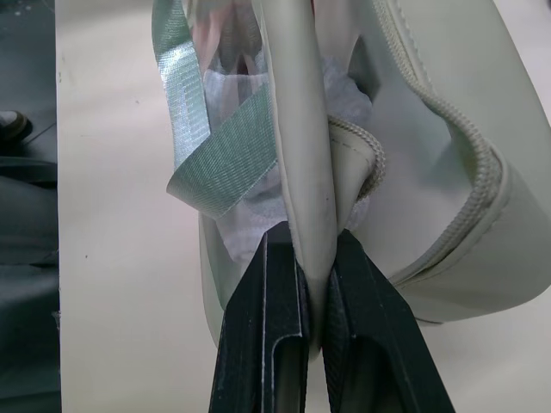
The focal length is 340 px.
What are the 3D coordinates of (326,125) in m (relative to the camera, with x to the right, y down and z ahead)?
(0.012, -0.017, 0.070)

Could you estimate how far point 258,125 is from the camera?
9.2cm

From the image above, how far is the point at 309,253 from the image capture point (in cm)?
6.6

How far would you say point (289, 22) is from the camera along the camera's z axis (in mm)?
70

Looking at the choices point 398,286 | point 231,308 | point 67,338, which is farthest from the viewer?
point 67,338

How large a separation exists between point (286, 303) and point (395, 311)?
0.78 inches

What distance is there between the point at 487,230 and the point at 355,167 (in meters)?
0.032

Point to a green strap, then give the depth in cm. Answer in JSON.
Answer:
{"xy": [215, 155], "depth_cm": 11.2}

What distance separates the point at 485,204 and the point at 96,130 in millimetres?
257

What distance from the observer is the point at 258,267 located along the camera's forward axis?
0.069m

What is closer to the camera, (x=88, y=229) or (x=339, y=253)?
(x=339, y=253)

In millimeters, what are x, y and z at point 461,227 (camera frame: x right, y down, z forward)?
(42, 5, 74)

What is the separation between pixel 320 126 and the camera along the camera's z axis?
0.223 ft

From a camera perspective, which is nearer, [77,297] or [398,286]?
[398,286]

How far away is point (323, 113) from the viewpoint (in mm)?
70

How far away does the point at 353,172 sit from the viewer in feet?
0.248

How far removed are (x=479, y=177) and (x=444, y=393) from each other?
0.042 m

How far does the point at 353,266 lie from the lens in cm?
6.7
